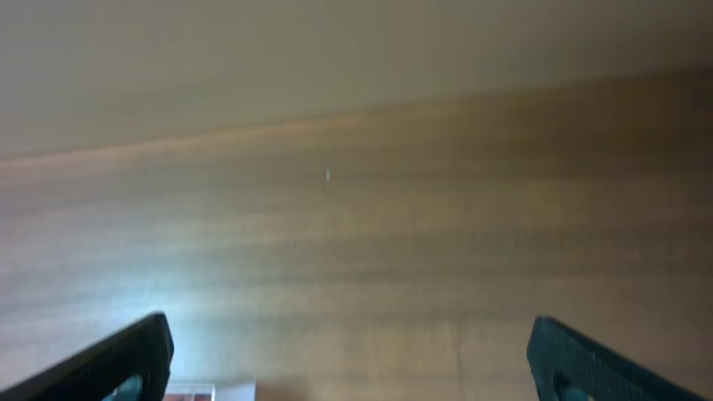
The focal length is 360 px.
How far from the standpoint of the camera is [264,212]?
1.502 feet

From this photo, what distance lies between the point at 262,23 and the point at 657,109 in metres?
0.49

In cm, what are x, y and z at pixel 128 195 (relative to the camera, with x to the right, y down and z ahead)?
(-30.9, -0.5, 49.4)

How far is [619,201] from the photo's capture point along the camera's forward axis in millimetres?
410

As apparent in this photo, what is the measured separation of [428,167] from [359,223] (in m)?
0.11

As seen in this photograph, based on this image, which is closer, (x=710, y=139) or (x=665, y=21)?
(x=665, y=21)

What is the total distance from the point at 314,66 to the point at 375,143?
0.12 meters

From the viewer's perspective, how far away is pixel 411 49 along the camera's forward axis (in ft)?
1.35

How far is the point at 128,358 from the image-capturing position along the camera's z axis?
0.08 meters

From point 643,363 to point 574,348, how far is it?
1.223 feet

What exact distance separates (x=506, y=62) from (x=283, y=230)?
1.125ft

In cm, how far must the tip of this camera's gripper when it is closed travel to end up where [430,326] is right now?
31.1

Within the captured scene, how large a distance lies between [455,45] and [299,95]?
200mm

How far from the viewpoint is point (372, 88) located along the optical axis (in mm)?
468

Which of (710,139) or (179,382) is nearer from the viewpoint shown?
(179,382)

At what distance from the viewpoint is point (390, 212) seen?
0.44 m

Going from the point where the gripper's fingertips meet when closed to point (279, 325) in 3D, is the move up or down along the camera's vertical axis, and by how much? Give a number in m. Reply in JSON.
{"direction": "down", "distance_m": 0.105}

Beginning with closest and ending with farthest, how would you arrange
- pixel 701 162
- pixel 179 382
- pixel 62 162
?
pixel 179 382, pixel 701 162, pixel 62 162

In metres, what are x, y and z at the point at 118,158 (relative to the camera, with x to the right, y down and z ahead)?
(-0.343, -0.059, 0.524)

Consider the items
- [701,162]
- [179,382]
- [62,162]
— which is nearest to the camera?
[179,382]

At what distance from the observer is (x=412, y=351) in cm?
37.0

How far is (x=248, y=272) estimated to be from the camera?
42.7cm

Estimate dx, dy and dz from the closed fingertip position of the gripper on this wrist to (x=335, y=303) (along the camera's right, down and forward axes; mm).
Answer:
(-19, 81, 305)

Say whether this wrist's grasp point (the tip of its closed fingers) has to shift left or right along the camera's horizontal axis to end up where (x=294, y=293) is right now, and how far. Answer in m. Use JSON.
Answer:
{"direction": "left", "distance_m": 0.066}

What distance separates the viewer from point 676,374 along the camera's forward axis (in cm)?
33.5

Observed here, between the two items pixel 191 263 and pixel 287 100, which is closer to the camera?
pixel 191 263

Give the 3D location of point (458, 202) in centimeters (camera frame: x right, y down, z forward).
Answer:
(12.6, 0.4, 43.3)
